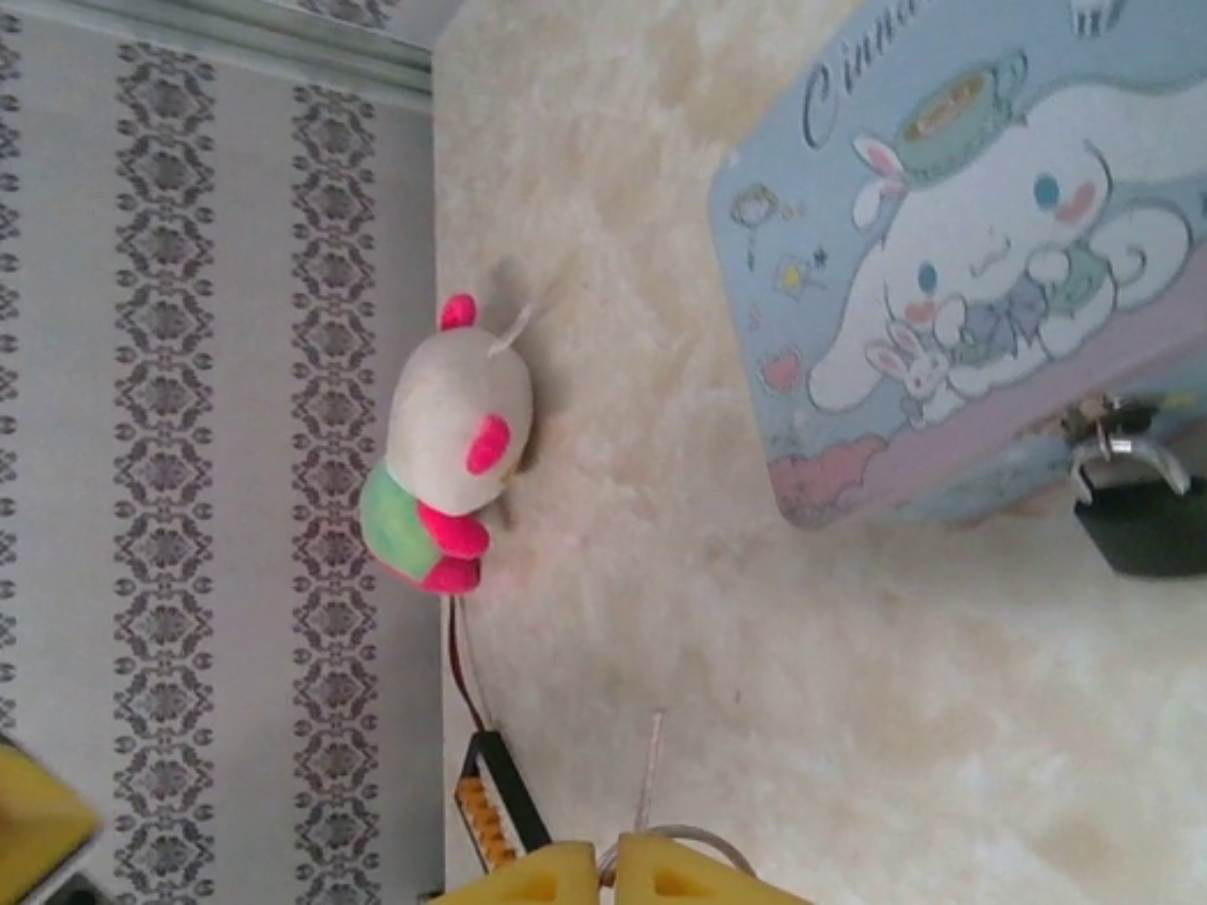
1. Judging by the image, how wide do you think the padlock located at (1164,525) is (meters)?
0.030 m
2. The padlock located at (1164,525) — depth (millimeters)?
224 mm
